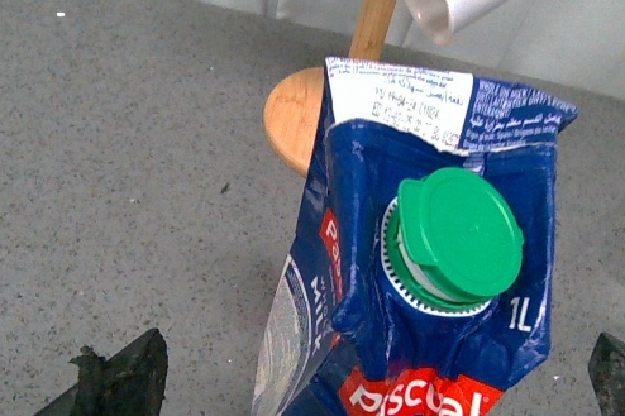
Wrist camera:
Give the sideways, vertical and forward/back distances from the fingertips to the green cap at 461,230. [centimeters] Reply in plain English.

1.9 cm right, 1.7 cm up and 1.9 cm forward to get there.

